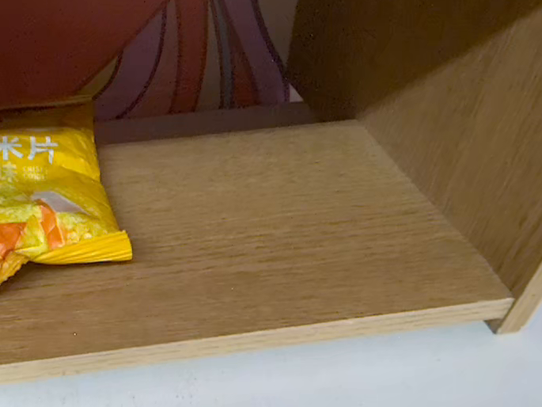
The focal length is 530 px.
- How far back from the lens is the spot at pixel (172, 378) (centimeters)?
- 21.5 cm from the camera.
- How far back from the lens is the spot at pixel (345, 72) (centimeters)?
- 36.1 cm from the camera.
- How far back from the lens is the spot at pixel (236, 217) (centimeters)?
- 27.3 cm from the camera.
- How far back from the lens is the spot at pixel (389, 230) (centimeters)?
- 28.4 cm from the camera.
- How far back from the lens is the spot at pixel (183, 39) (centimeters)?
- 37.4 cm from the camera.
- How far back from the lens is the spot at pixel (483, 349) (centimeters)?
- 26.1 cm from the camera.
